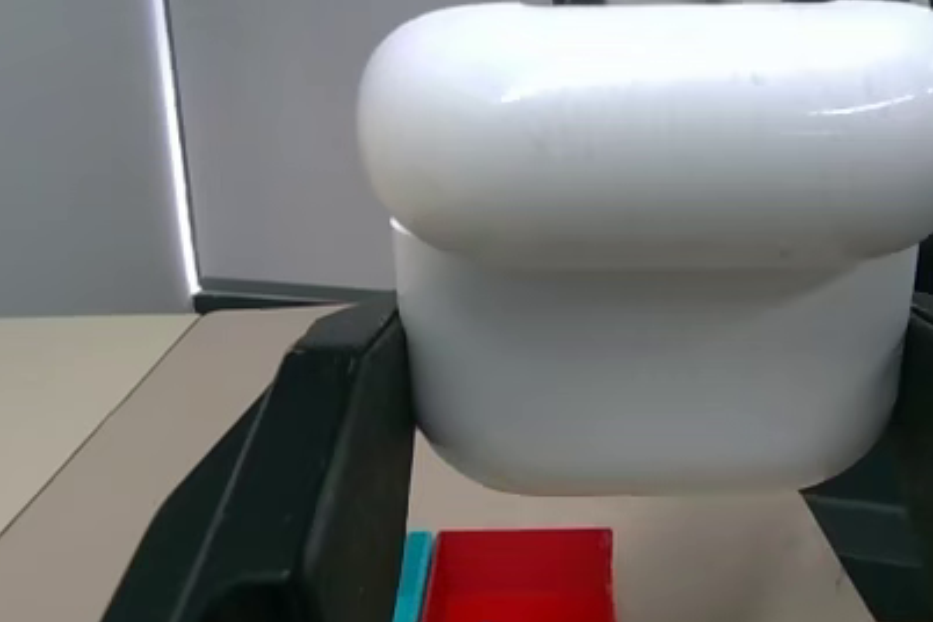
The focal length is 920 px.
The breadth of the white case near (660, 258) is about 4.7 cm.
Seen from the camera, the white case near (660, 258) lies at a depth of 7.7 cm.
